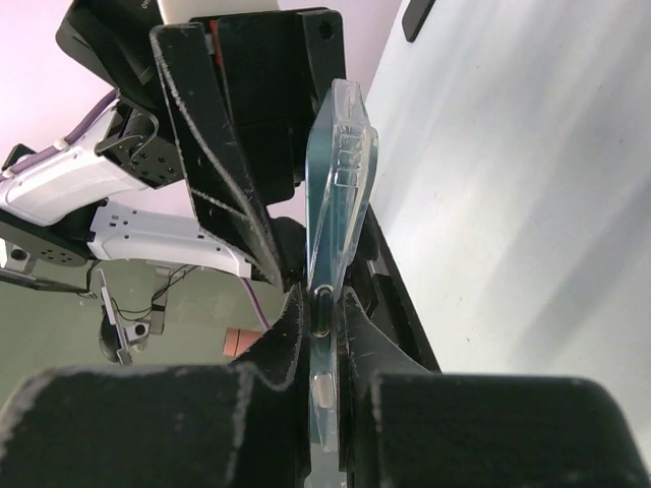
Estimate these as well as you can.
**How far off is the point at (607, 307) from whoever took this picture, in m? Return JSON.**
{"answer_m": 0.21}

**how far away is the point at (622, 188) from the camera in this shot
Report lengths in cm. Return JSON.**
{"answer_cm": 21}

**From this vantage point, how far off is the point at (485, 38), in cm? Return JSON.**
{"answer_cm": 37}

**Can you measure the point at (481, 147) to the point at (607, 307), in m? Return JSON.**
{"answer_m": 0.18}

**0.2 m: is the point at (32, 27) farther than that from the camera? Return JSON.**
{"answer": true}

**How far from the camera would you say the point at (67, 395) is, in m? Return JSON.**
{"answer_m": 0.03}

